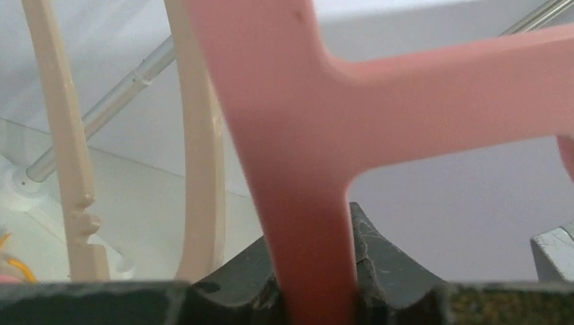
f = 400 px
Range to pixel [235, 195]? around 1021 mm
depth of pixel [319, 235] around 72 mm
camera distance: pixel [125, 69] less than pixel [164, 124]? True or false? true
